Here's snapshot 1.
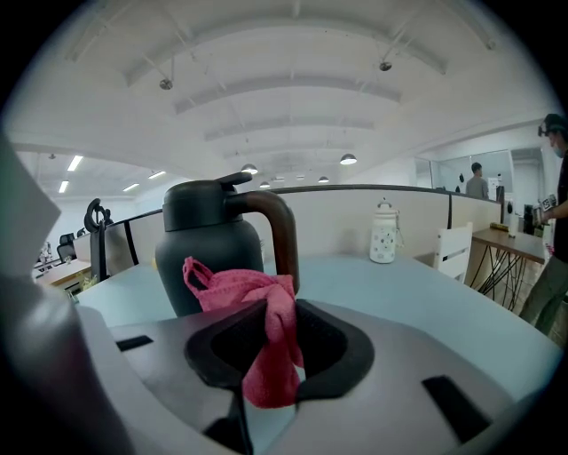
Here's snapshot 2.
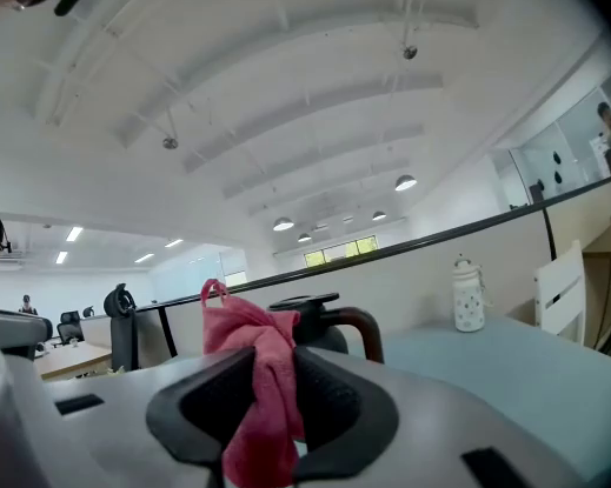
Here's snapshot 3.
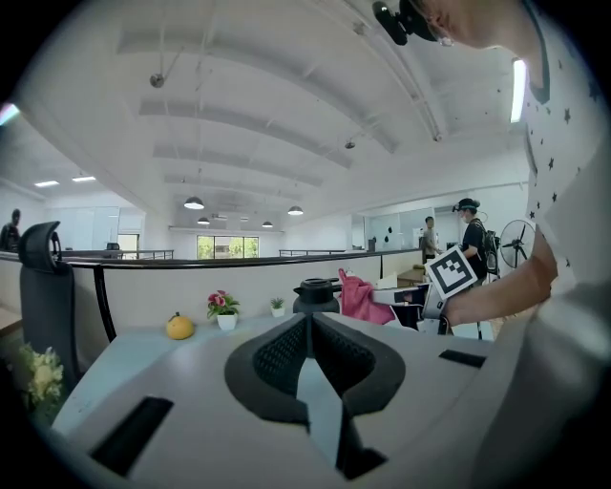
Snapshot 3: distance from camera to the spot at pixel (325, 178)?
517.3 cm

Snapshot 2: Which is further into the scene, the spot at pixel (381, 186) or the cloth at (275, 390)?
The spot at pixel (381, 186)

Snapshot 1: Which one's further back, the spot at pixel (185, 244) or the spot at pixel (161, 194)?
The spot at pixel (161, 194)

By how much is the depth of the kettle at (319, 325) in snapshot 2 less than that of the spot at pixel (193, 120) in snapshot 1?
228.4 cm

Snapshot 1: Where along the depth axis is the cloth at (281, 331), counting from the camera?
9.1 cm

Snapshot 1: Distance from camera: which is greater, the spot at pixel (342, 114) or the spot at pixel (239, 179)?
The spot at pixel (342, 114)

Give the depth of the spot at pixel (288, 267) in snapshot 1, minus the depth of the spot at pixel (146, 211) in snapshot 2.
-228.9 cm

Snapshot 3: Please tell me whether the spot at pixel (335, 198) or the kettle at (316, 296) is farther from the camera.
The spot at pixel (335, 198)

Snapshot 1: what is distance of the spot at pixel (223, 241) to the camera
11.9 cm

